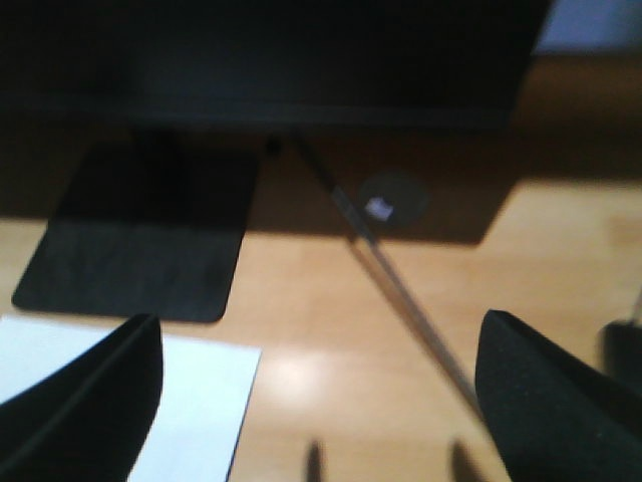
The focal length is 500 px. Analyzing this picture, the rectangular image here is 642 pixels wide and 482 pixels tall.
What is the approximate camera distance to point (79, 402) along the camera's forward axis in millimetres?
81

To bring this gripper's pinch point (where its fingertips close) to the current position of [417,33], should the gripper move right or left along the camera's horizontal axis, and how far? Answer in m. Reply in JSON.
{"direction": "right", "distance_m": 0.050}

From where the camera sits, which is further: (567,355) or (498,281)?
(498,281)

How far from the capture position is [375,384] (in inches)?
14.56

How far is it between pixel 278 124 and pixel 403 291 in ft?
0.610

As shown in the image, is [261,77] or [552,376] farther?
[261,77]

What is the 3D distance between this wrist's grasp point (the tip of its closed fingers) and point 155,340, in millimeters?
38

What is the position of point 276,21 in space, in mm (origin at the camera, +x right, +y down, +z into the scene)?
(-22, -105, 257)

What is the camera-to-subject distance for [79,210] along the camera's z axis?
473mm

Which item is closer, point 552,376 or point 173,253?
point 552,376

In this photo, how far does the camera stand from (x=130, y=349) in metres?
0.100

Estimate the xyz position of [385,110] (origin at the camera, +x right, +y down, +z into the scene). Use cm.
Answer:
(3.9, -6.8, 29.3)

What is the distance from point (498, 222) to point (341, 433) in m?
0.237

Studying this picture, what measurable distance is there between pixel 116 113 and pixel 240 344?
192 millimetres

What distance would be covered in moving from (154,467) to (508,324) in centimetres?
30.3

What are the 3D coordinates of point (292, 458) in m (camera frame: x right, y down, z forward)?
(-0.018, 0.159, 0.339)

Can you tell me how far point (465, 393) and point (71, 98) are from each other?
333 mm

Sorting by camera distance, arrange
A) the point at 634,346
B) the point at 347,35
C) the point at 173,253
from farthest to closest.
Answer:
the point at 173,253, the point at 634,346, the point at 347,35

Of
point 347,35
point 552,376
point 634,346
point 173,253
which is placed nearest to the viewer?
point 552,376

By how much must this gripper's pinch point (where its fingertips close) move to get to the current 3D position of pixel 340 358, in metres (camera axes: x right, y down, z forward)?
(0.016, 0.073, 0.262)

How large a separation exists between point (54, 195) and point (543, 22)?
1.488ft

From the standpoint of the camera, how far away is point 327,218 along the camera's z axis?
468 millimetres

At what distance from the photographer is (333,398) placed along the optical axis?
1.194 ft

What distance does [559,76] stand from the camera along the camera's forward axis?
1.536 feet

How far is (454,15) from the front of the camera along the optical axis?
0.807 feet

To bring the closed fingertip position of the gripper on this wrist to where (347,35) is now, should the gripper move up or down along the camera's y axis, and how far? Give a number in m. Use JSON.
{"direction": "up", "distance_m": 0.129}

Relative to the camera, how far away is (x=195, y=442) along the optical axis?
1.124 feet
